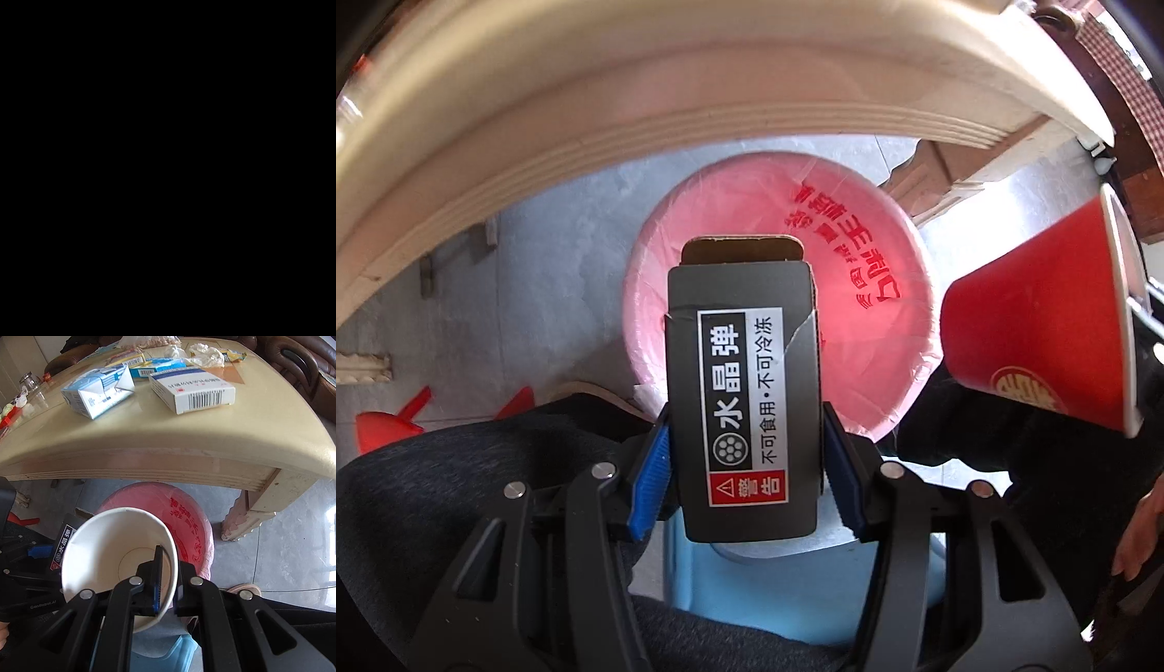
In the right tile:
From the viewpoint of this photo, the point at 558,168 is 5 in away.
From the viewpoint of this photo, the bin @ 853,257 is 13 in away.
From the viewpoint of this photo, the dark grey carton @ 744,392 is 4 in away.
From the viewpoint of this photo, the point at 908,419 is 14 in away.
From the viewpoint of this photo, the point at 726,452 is 4 in away.
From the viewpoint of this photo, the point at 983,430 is 10 in away.
